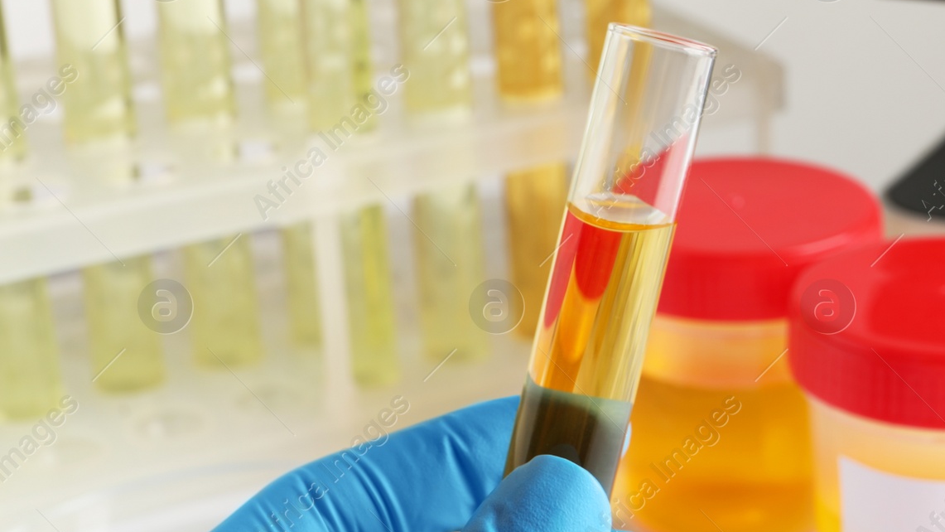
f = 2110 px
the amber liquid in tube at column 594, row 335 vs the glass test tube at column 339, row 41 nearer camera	The amber liquid in tube.
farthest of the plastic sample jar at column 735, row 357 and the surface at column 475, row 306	The surface at column 475, row 306.
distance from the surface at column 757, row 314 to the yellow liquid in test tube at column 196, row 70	14.8 centimeters.
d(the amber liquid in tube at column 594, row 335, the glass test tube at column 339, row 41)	14.7 centimeters.
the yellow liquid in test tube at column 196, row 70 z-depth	49.3 centimeters.
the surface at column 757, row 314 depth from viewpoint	44.5 centimeters.
